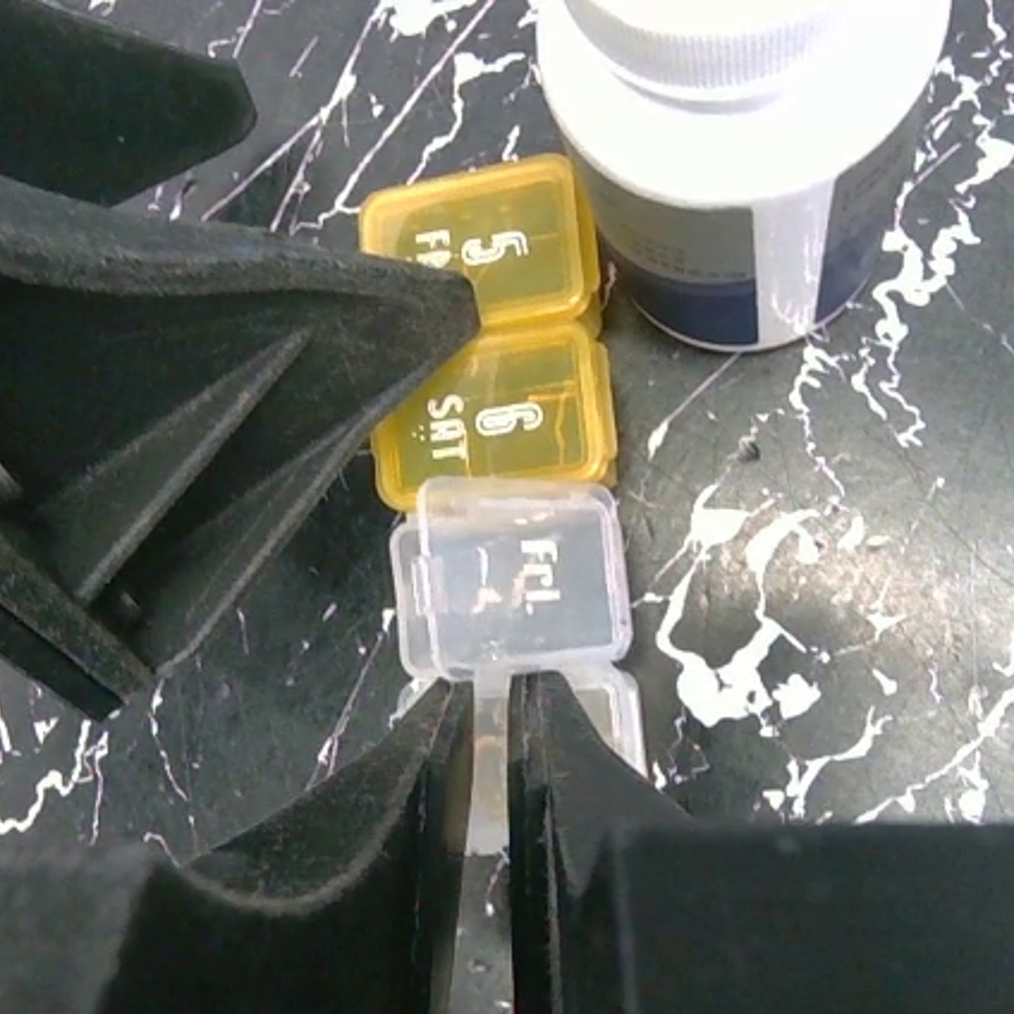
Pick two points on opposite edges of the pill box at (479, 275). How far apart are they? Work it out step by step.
True size ≈ 2.9 cm
Edge pixels: (477, 170), (481, 332)
Apparent size = √((481 - 477)² + (332 - 170)²) = 162 px
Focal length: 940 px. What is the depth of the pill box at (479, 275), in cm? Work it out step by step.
Depth = focal length × true size / apparent size = 940 × 2.9 / 162 = 16.8 cm
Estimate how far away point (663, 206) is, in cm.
11.8
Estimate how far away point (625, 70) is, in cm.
10.3
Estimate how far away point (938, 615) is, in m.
0.16
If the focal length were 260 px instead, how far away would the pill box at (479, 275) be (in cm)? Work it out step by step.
Depth = focal length × true size / apparent size = 260 × 2.9 / 162 = 4.7 cm
